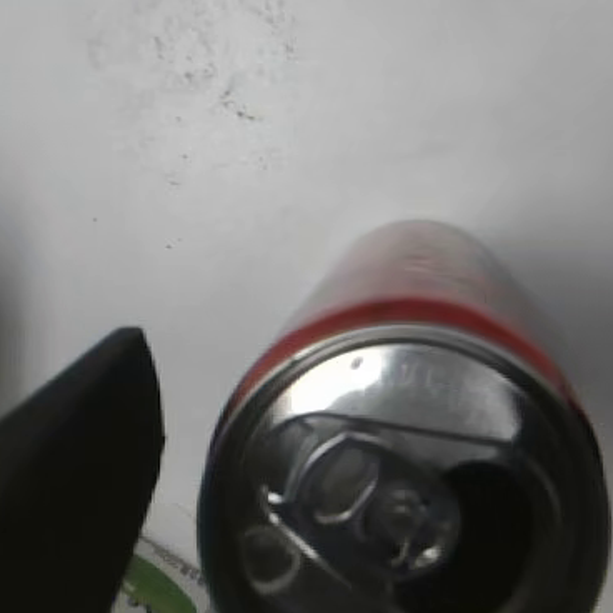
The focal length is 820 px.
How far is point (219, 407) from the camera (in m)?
0.25
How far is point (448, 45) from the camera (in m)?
0.25
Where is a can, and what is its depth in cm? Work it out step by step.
Position in the image: (402, 487)
Edges: (214, 435), (592, 435)
Span in the image = 592 − 214 = 378 px
True span ≈ 5.2 cm
Distance from the camera = focal length × true span / span in the image = 820 × 5.2 / 378 = 11.3 cm
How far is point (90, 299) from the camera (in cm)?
25.2
